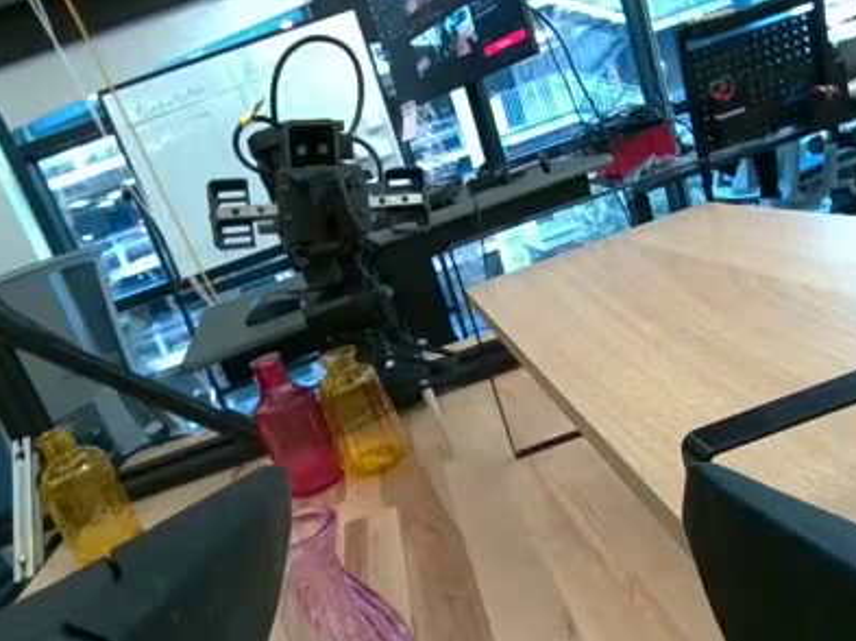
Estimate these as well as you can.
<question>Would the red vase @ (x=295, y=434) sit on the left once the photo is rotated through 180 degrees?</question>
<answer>No</answer>
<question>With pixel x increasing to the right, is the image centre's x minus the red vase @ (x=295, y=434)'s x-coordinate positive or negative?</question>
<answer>Positive</answer>
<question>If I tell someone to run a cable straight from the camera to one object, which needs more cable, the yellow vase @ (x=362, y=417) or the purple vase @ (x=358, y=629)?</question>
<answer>The yellow vase</answer>
